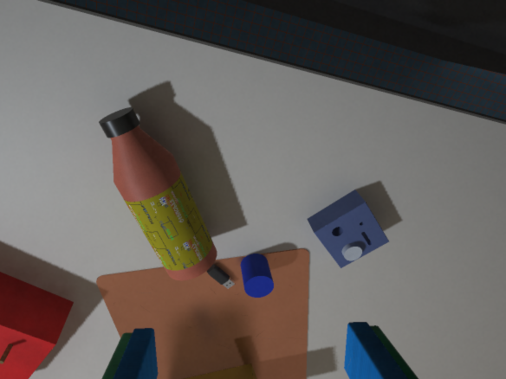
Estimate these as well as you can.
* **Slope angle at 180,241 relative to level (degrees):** 16 deg
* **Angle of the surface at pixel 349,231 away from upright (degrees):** 90 deg
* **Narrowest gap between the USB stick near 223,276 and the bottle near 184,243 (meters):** 0.04 m
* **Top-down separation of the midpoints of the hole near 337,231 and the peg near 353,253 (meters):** 0.03 m
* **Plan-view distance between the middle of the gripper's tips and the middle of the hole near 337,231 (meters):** 0.15 m
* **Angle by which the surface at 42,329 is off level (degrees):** 90 deg
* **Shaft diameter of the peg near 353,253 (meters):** 0.02 m
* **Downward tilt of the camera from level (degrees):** 60 deg
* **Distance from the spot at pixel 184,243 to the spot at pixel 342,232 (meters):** 0.17 m
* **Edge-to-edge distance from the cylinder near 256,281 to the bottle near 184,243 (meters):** 0.05 m
